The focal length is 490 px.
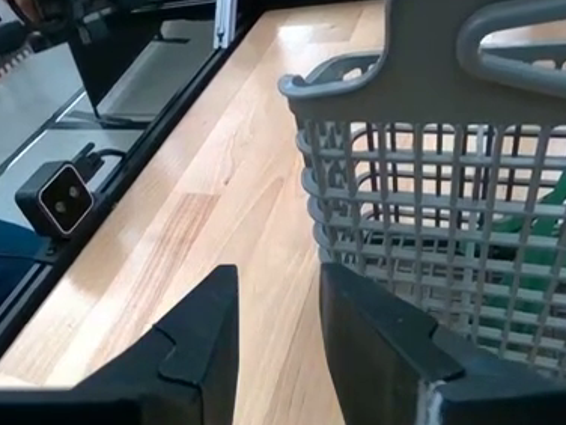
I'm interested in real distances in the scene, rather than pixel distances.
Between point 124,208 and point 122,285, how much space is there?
0.09m

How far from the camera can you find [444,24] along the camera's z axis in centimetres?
12.9

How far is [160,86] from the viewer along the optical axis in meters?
2.47

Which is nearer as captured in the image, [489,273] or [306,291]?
[489,273]

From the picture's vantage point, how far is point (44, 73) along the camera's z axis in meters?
3.01

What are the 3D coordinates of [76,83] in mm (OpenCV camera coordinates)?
(-1209, -752, 2745)

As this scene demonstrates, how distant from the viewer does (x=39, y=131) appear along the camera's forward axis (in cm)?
237.5

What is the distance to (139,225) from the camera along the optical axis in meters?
0.39

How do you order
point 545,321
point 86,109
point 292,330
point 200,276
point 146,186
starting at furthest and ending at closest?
point 86,109 → point 146,186 → point 200,276 → point 292,330 → point 545,321

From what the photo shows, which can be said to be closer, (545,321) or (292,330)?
(545,321)

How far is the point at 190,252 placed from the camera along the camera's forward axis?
1.162 feet

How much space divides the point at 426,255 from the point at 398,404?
138 mm

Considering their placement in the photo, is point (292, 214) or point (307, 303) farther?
point (292, 214)

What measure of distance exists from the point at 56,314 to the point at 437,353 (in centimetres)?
32.3

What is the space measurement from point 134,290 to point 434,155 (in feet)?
0.79

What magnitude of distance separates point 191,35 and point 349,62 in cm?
294.0

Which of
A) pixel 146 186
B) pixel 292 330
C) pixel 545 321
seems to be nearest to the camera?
pixel 545 321

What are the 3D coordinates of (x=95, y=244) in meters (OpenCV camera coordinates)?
(-0.150, 0.026, 0.380)

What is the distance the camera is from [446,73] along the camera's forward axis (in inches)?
5.44

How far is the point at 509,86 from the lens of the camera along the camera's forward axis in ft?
0.45

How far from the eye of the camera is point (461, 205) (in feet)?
0.57

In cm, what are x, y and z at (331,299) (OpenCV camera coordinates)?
(0.9, 1.6, 9.5)
